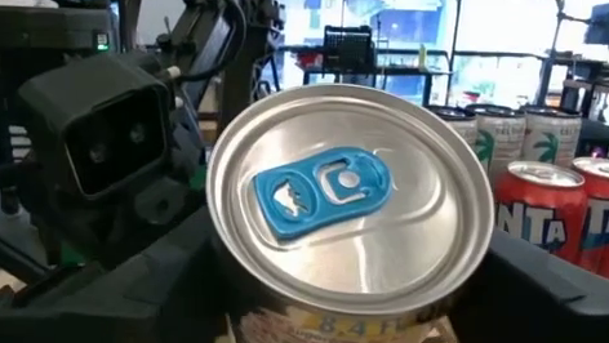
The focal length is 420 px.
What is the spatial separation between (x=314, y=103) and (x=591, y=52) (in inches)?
163.65

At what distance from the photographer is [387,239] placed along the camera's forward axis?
8.3cm

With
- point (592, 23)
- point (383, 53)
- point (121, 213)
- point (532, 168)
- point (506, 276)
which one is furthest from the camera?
point (383, 53)

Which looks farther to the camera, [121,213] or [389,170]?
[121,213]

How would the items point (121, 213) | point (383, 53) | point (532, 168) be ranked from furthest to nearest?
point (383, 53), point (532, 168), point (121, 213)

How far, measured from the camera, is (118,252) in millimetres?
180

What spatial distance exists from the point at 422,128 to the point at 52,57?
0.194 metres

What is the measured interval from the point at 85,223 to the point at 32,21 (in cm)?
10.6

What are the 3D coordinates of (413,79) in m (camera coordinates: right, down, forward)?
(1.088, -0.925, 4.158)

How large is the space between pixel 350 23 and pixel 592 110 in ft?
7.486

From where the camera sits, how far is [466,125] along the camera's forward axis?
354mm

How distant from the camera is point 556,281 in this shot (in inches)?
2.62

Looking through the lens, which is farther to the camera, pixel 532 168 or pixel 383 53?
pixel 383 53

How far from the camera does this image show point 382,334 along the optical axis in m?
0.080

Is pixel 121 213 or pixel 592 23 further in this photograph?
pixel 592 23

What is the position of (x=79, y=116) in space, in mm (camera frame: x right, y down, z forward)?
(-80, -20, 147)

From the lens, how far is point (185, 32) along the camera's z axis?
14.69 inches

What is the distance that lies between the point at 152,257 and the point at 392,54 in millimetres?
4426

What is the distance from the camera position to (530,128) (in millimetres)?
387

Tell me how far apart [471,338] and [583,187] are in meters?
0.295

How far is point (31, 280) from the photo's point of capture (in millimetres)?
451

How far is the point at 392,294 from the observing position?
0.077 m

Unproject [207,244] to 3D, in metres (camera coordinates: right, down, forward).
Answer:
(-0.019, 0.014, 0.081)
